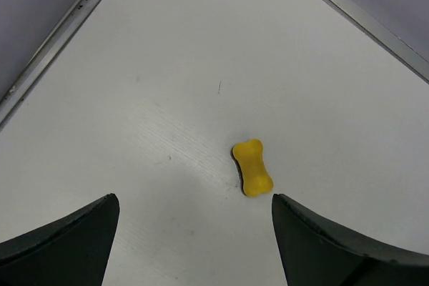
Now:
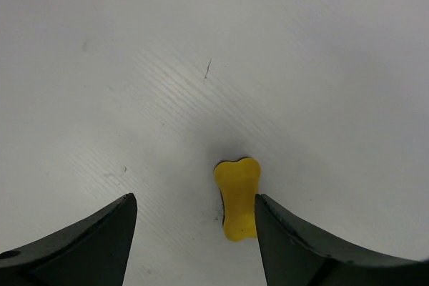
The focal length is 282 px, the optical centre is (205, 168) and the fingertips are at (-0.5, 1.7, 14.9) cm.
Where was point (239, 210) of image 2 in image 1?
[253, 174]
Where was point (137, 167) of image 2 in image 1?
[178, 156]
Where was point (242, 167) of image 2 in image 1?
[250, 145]
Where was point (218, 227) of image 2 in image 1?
[238, 191]
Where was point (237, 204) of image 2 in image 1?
[251, 170]
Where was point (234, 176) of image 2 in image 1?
[246, 151]
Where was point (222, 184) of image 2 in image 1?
[238, 157]
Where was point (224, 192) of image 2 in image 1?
[241, 163]
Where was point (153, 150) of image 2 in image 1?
[188, 143]
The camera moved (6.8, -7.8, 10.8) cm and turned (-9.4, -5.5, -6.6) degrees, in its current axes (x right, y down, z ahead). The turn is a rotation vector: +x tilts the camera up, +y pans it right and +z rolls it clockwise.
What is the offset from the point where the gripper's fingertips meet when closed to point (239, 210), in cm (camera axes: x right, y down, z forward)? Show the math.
Same point in image 1: (253, 174)
Lens distortion: small
Without the rotation = (253, 174) rotated by (9.4, 5.5, 6.6) degrees = (284, 134)
Shift in y = 134 - 210 = -76 px
Pixels from centre = 134 - 168 = -34 px
Depth = (focal length * move down - pixels from centre * move ahead) / shift = (282 * (-7.8) - (-34) * 10.8) / (-76) = (-2199.6 - (-367.2)) / (-76) = -1832.4 / (-76) = 24.1 cm
Right of the camera = (x - centre x) * depth / focal length = (239 - 205) * 24.1 / 282 = 2.9 cm
Down from the camera = (y - centre y) * depth / focal length = (210 - 168) * 24.1 / 282 = 3.6 cm
Offset = (right, down, depth) - fingertips = (2.9, 3.6, 24.1) - (-0.5, 1.7, 14.9) = (3.4, 1.9, 9.2) cm
Between the fingers? no
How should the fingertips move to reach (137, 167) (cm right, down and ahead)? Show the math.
Same point in image 1: (178, 156)
Lens distortion: small
Without the rotation = (178, 156) rotated by (9.4, 5.5, 6.6) degrees = (209, 108)
Shift in x = 209 - 137 = 72 px
Pixels from centre = 209 - 205 = 4 px
Depth = (focal length * move right - pixels from centre * move ahead) / shift = (282 * 6.8 - 4 * 10.8) / 72 = (1917.6 - 43.2) / 72 = 1874.4 / 72 = 26.0 cm
Right of the camera = (x - centre x) * depth / focal length = (137 - 205) * 26.0 / 282 = -6.3 cm
Down from the camera = (y - centre y) * depth / focal length = (167 - 168) * 26.0 / 282 = -0.1 cm
Offset = (right, down, depth) - fingertips = (-6.3, -0.1, 26.0) - (-0.5, 1.7, 14.9) = (-5.8, -1.8, 11.1) cm
Between the fingers? no
